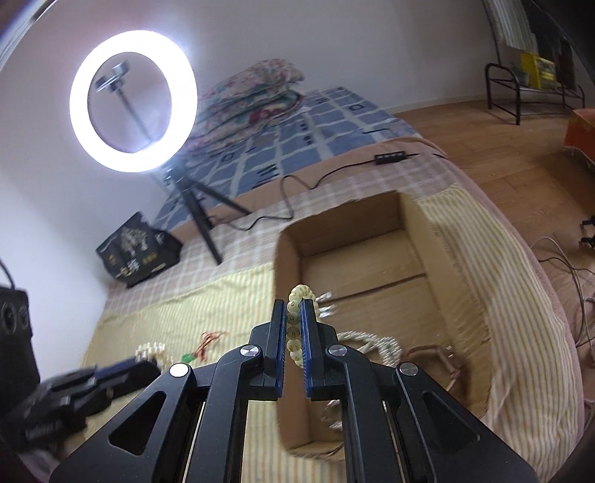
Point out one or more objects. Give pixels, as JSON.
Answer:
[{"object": "cream bead bracelet", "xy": [295, 327]}, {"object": "ring light", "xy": [133, 101]}]

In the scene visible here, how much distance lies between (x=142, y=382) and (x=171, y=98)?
1.106 ft

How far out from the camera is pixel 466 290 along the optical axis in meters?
0.147

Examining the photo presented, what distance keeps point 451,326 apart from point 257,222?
0.374 metres

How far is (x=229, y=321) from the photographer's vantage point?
311 mm

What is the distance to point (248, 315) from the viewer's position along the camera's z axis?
0.304 metres

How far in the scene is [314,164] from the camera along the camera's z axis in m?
0.550

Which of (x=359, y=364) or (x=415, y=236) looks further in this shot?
(x=415, y=236)

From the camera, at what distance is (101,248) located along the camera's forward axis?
1.472 ft

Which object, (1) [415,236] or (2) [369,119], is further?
(2) [369,119]

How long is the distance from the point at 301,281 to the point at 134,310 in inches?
16.53

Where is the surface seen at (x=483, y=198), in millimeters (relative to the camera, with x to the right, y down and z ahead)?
(316, -81, 274)

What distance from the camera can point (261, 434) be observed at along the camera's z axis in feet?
0.611

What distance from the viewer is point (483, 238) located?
0.216 m

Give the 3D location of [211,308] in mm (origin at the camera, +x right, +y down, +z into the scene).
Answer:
(-129, 97, 339)

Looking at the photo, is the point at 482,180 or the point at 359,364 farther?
the point at 482,180

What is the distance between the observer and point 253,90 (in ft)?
2.689

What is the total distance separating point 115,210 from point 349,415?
93.4 cm
